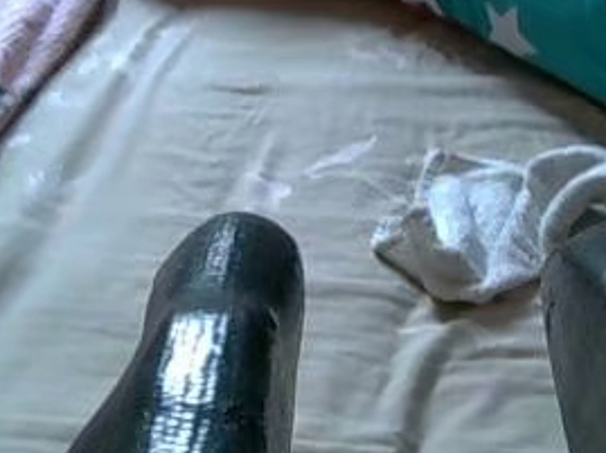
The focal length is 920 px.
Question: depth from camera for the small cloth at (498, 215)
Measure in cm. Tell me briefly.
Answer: 69.1 centimeters or so.

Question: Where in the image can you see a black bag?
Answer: This image doesn't seem to have a black bag in it.

